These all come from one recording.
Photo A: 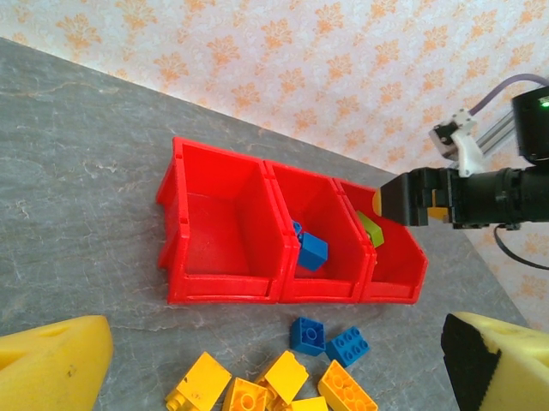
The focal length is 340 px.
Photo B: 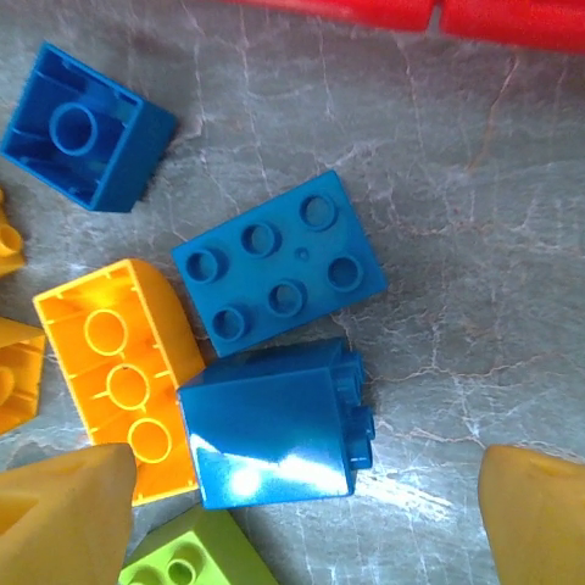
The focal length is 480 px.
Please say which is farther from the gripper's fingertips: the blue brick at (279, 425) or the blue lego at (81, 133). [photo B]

blue lego

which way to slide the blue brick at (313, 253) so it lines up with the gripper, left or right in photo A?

left

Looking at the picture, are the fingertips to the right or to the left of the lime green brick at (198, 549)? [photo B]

right

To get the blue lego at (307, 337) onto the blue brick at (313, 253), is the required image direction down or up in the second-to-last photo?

up

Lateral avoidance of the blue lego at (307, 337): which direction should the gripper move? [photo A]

left

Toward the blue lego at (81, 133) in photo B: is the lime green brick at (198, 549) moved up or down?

up

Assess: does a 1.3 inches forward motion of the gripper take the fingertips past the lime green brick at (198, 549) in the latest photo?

Yes

